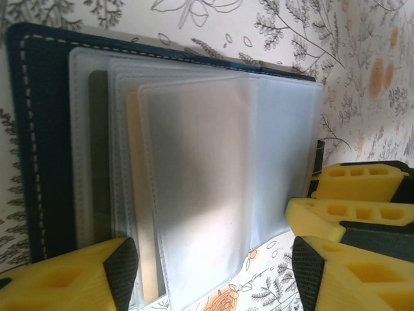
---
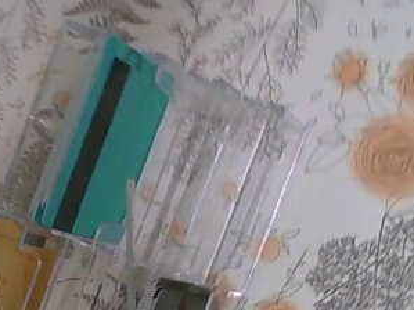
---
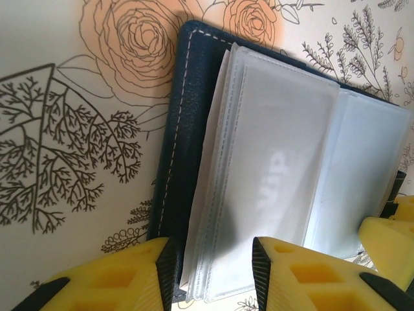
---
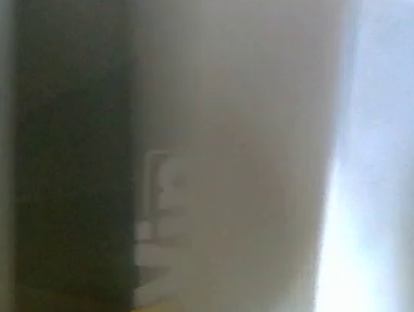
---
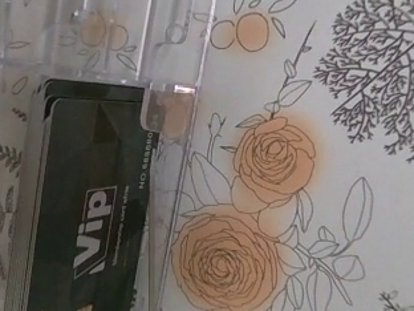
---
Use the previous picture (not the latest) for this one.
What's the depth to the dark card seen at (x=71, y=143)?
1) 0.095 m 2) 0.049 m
1
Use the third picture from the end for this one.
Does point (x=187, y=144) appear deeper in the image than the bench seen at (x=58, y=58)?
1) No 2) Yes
2
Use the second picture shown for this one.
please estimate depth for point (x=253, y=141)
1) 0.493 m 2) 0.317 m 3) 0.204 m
2
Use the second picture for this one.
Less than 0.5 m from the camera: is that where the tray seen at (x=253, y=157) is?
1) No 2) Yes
2
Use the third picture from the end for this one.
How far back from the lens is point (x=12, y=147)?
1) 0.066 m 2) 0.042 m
1
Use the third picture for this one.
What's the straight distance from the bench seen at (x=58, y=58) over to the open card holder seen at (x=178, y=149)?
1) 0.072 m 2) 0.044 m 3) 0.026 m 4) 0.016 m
2
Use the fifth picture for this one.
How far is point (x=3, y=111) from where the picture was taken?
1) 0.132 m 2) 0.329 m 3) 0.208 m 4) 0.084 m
3
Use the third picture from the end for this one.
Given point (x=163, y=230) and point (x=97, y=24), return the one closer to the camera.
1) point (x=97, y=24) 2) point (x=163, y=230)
1
